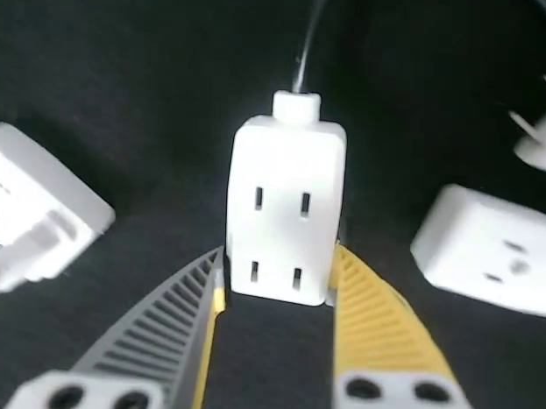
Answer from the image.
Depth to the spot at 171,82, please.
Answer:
Maybe 126 mm.
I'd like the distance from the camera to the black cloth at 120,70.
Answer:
About 125 mm.
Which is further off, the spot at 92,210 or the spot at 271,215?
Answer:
I think the spot at 92,210.
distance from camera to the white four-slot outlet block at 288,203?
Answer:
Around 108 mm.
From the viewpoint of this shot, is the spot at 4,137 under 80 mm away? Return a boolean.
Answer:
false
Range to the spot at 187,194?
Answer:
141 mm.
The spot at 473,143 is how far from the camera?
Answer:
That's 130 mm.
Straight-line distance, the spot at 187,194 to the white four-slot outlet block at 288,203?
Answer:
Around 49 mm, point to point.
